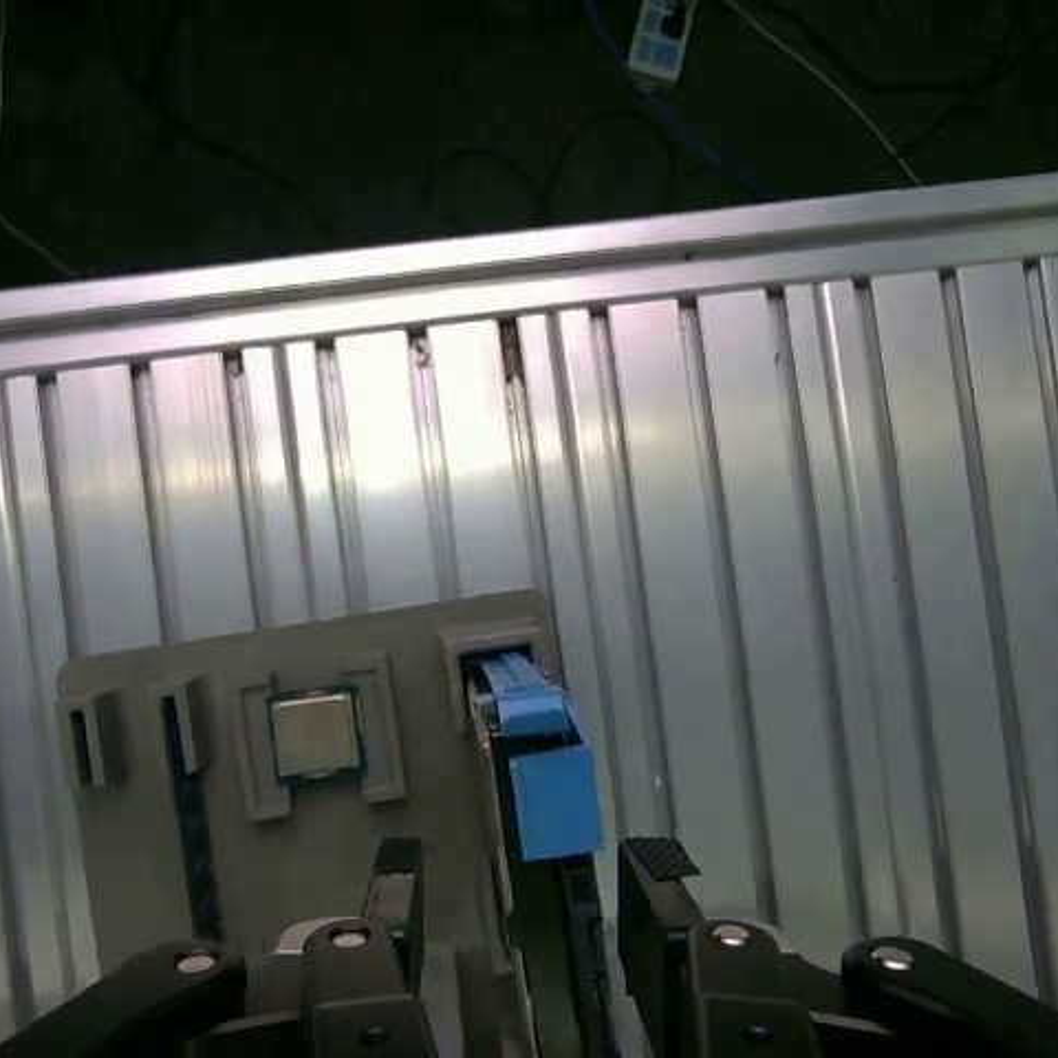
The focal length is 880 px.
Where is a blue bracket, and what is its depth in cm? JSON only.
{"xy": [554, 776], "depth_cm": 21.6}
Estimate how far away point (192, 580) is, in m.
0.373
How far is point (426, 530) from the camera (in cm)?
37.8
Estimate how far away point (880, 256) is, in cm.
38.8
